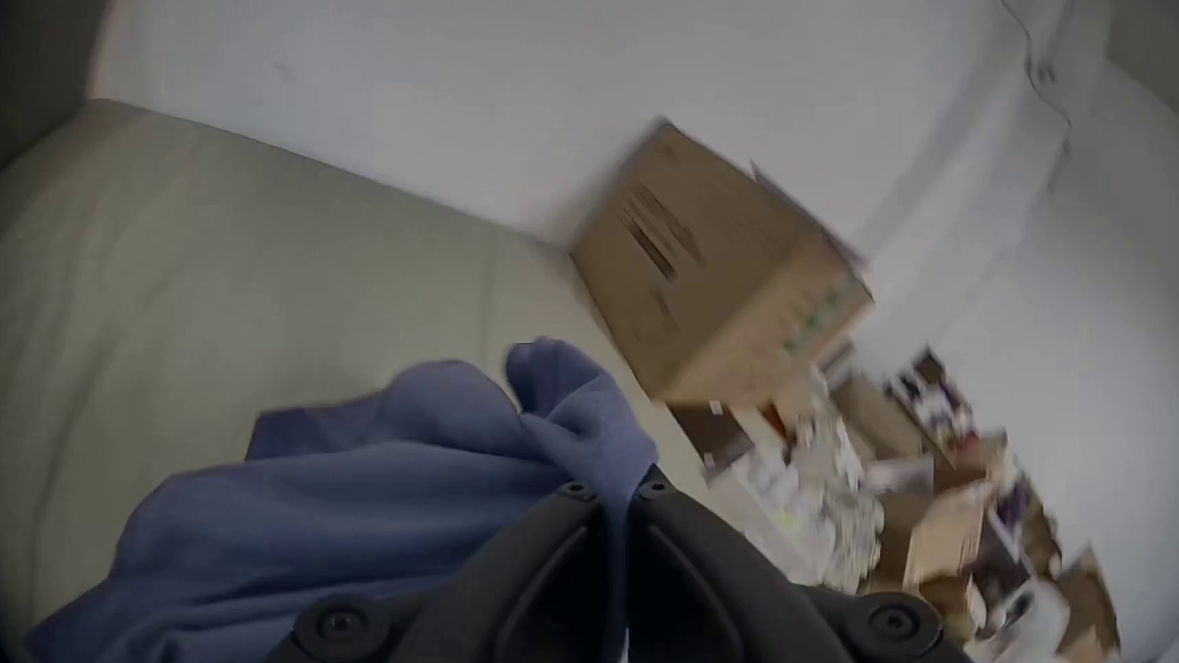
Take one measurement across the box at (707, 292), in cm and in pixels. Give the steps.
Real span ~ 46.9 cm
Edges: (641, 384), (778, 195)
Span in the image = sqrt((778 - 641)**2 + (384 - 195)**2) = 233 px
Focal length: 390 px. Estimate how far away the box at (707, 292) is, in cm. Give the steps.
Distance from the camera = focal length * real span / span in the image = 390 * 46.9 / 233 = 78.5 cm
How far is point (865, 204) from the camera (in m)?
1.810
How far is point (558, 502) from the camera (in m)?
0.088
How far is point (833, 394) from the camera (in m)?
1.493
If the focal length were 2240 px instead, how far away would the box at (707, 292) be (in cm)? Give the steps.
Distance from the camera = focal length * real span / span in the image = 2240 * 46.9 / 233 = 450.9 cm
